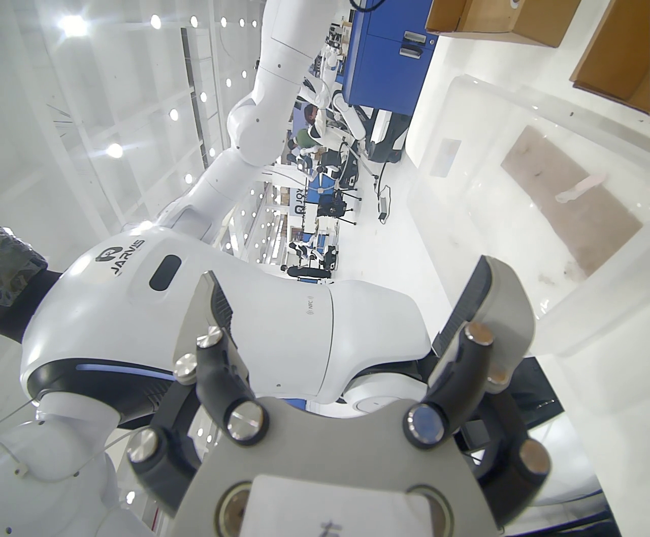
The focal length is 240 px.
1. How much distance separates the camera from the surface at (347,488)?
approximately 1.9 in
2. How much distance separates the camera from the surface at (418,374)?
approximately 17.6 in
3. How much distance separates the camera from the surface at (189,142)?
approximately 174.7 in
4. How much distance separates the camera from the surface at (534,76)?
approximately 11.6 in
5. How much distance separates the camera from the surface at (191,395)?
approximately 3.0 in
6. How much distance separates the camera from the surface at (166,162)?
approximately 158.1 in
